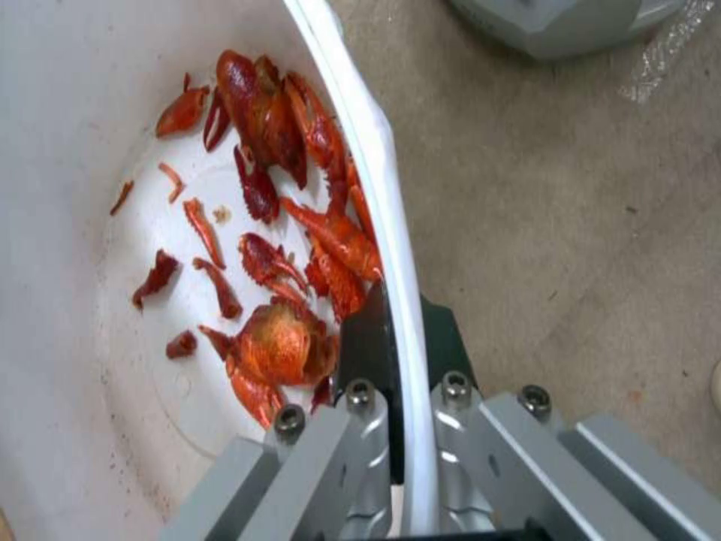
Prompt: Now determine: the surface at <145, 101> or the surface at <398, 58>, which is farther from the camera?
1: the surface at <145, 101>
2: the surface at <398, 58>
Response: 2

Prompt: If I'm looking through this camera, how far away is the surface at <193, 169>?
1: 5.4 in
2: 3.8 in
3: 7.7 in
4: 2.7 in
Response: 3

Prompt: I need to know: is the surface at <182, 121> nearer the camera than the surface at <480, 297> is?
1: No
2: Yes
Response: 2

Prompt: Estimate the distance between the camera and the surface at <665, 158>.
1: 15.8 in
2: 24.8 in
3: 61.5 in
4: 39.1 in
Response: 2

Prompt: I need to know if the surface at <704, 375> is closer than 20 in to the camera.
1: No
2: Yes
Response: 1

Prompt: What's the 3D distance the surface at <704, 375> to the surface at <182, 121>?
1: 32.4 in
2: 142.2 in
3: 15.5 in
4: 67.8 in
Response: 1

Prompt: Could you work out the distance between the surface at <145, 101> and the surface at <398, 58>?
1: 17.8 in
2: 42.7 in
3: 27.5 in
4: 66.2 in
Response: 3

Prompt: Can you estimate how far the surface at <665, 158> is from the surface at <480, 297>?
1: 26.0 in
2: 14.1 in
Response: 2

